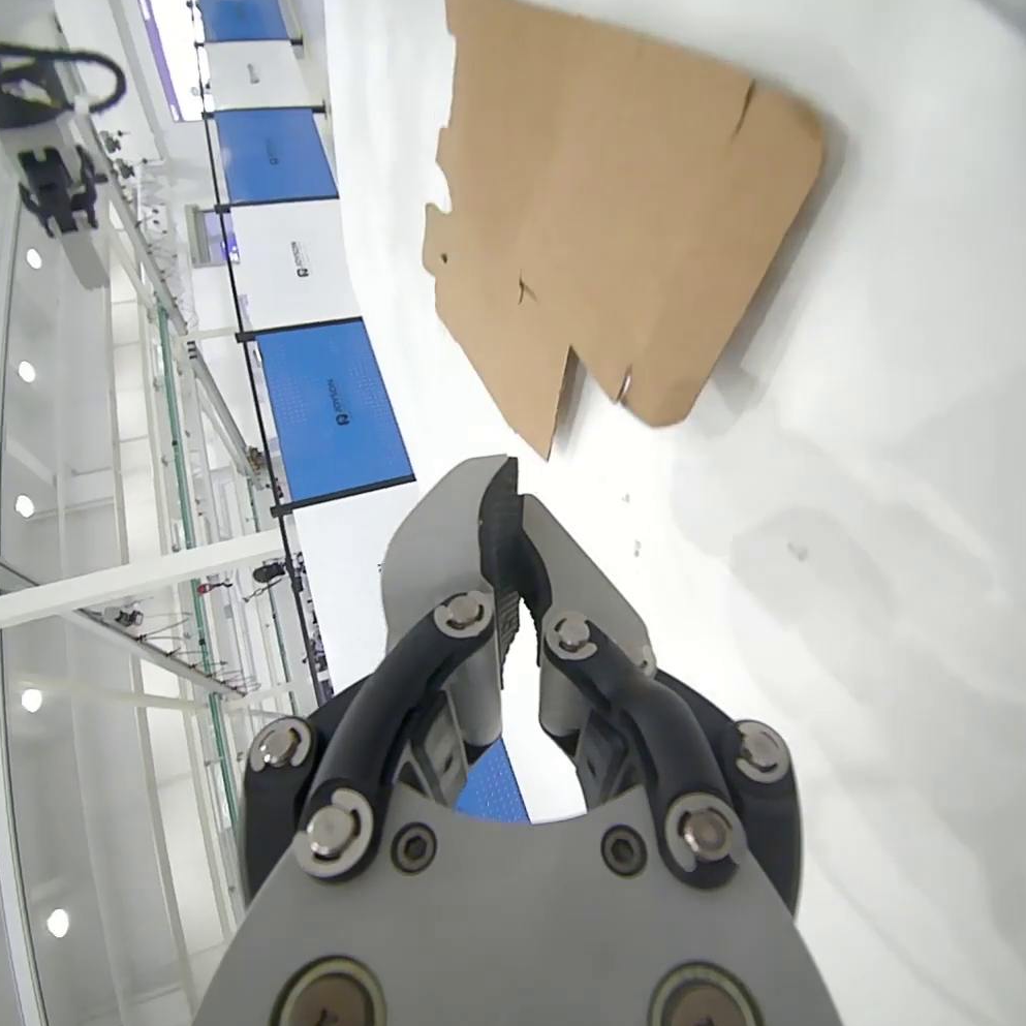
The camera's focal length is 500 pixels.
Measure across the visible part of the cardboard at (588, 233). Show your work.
Physical size: about 15.1 cm
Edge pixels: (529, 443), (644, 37)
Apparent size = sqrt((644 - 529)^2 + (443 - 37)^2) = 422 px
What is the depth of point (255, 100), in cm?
441.7
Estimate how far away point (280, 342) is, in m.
3.490
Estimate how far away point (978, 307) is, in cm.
7.8
